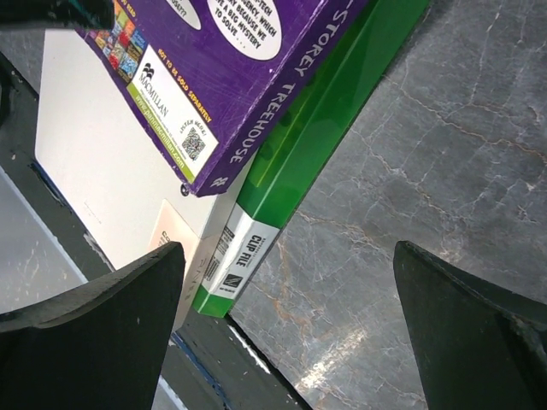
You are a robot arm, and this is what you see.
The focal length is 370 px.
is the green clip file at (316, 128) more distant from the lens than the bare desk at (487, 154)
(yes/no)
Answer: yes
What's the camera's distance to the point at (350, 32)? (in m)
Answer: 0.158m
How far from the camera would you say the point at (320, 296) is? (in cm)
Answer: 22.0cm
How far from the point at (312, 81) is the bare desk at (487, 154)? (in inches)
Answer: 3.3in
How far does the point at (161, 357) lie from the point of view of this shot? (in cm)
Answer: 12.5cm
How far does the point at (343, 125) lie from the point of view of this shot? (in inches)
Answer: 7.2in
